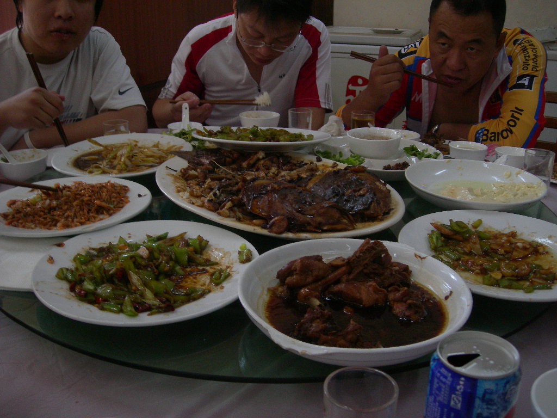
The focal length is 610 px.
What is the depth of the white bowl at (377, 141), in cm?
119.9
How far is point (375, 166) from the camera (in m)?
1.136
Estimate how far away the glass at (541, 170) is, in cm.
117.2
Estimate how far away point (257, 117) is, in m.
1.458
